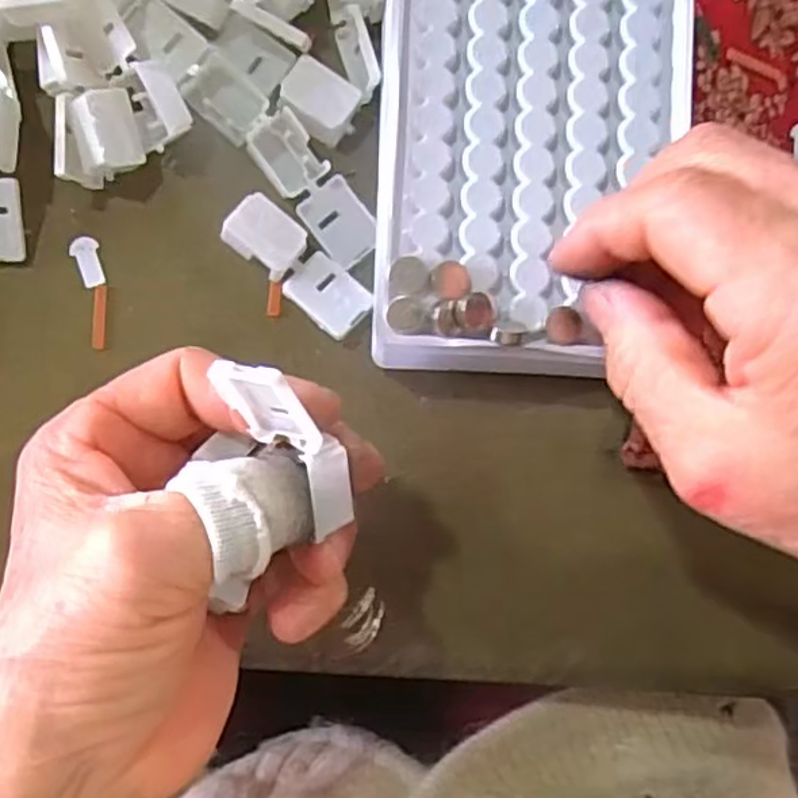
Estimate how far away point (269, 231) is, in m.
0.255
